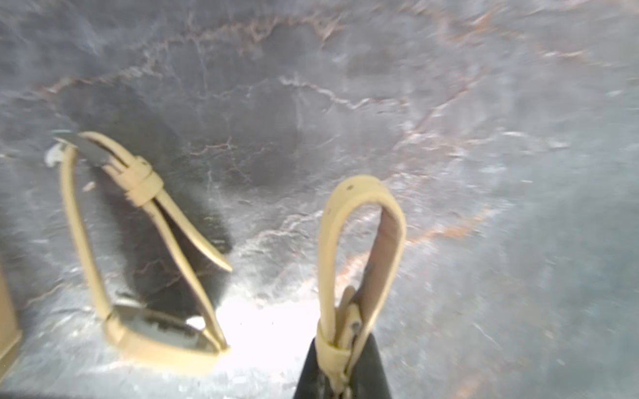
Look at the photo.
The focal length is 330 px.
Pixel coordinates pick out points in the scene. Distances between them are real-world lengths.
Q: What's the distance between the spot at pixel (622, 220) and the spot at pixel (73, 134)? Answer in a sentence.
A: From the spot at pixel (622, 220) to the spot at pixel (73, 134) it is 0.279 m.
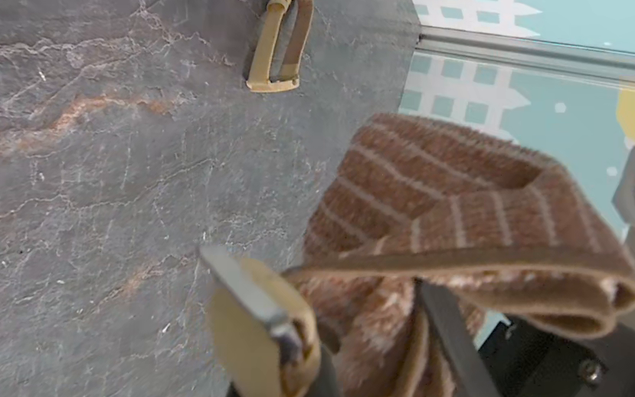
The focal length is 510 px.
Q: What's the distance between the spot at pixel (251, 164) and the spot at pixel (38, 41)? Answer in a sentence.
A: From the spot at pixel (251, 164) to the spot at pixel (38, 41) it is 0.211 m.
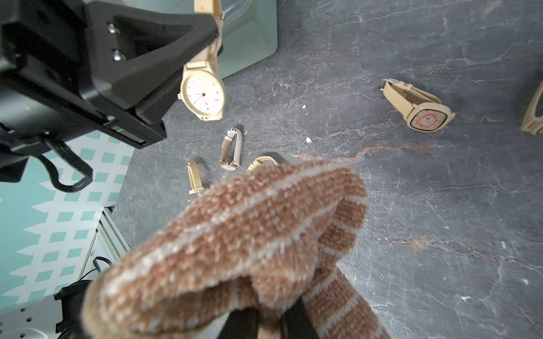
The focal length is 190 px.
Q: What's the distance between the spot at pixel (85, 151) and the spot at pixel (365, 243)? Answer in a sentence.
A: From the spot at pixel (85, 151) to the spot at pixel (365, 243) it is 0.708 m.
